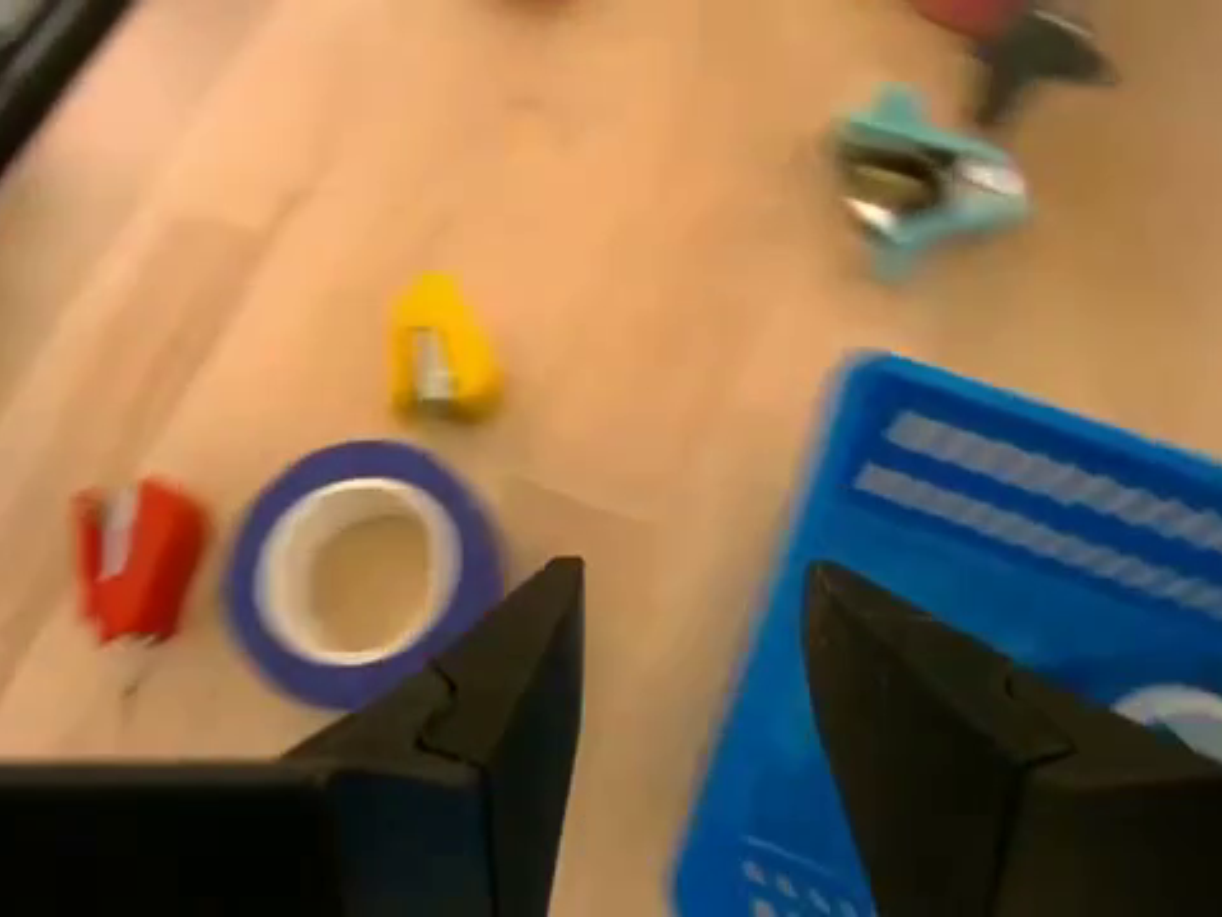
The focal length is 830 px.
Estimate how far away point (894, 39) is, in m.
0.27
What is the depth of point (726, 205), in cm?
24.5
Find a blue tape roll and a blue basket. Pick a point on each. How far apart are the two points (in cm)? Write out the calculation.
Blue tape roll: at (334, 683), depth ≈ 17.8 cm
Blue basket: at (1149, 571), depth ≈ 19.0 cm
Gap in the image plane ≈ 18.6 cm
Depth gap = 19.0 − 17.8 = 1.2 cm
Distance = √(gap in the image plane² + depth gap²) = √(18.6² + 1.2²) = 18.6 cm
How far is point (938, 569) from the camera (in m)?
0.21
